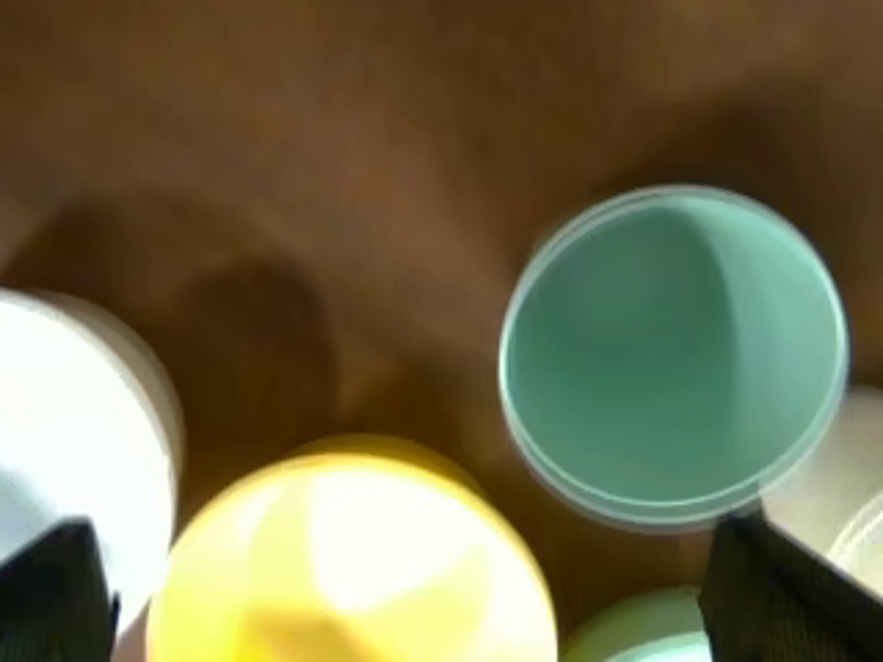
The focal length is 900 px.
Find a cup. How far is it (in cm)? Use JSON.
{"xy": [674, 340], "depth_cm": 28.2}
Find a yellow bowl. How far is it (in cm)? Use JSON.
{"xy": [349, 608], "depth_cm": 31.2}
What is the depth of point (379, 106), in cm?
28.9
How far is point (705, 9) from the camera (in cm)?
27.8
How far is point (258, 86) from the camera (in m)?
0.291
